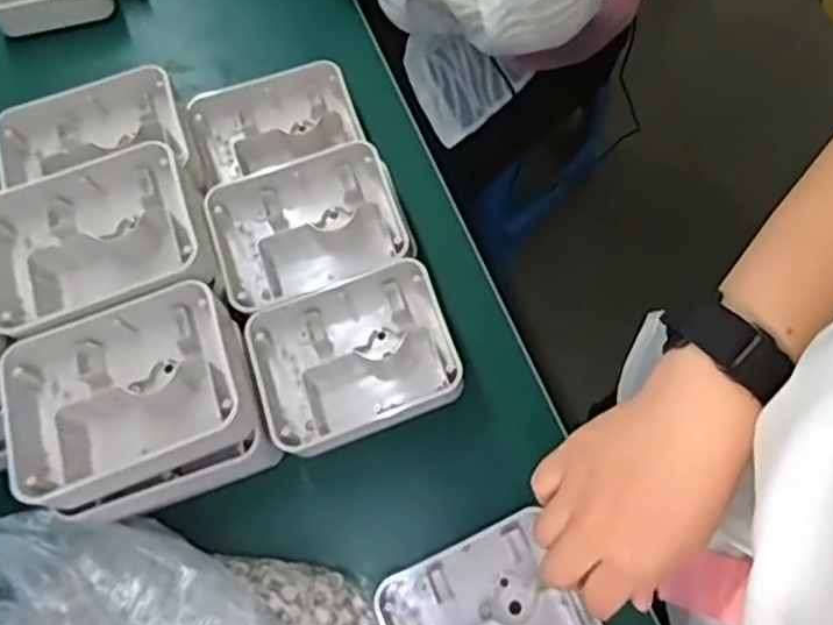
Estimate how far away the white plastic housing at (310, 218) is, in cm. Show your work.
Opposite edges: (217, 256), (396, 196)
Physical size: about 14.1 cm
Size in pixels = sqrt((396 - 217)^2 + (256 - 196)^2) = 189 px
Focal length: about 770 px
Depth = focal length * physical size / size in pixels = 770 * 14.1 / 189 = 57.4 cm
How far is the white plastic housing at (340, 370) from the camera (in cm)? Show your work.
Opposite edges: (259, 398), (449, 331)
Physical size: about 14.1 cm
Size in pixels = sqrt((449 - 259)^2 + (398 - 331)^2) = 201 px
Depth = focal length * physical size / size in pixels = 770 * 14.1 / 201 = 54.0 cm
